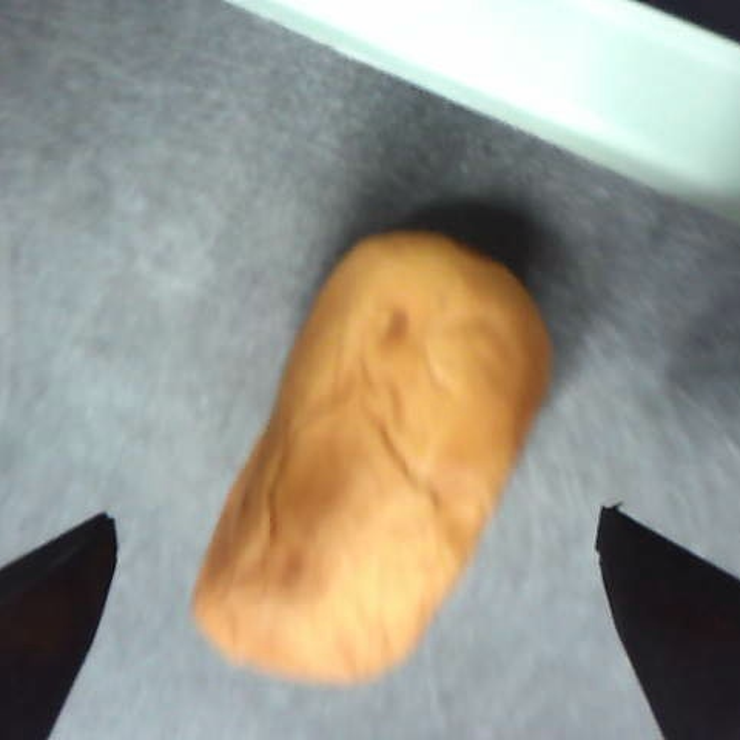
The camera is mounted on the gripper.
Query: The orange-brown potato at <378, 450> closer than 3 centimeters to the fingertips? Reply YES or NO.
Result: YES.
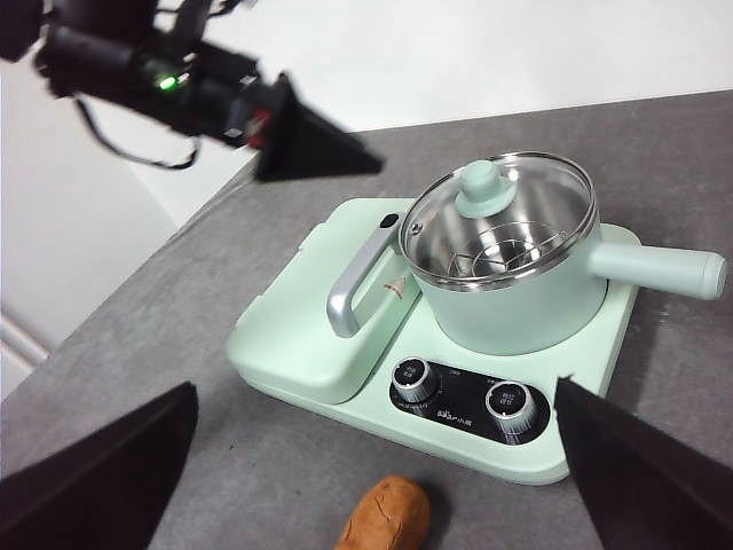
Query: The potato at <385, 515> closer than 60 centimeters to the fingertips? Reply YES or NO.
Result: YES.
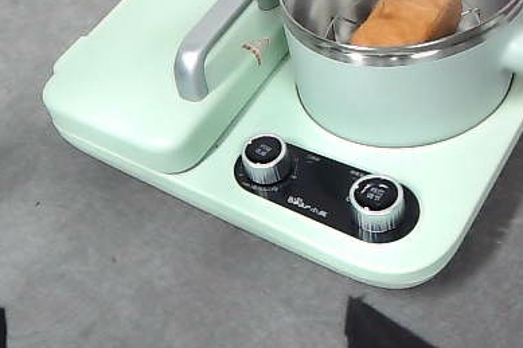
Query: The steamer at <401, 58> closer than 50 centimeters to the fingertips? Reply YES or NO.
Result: YES.
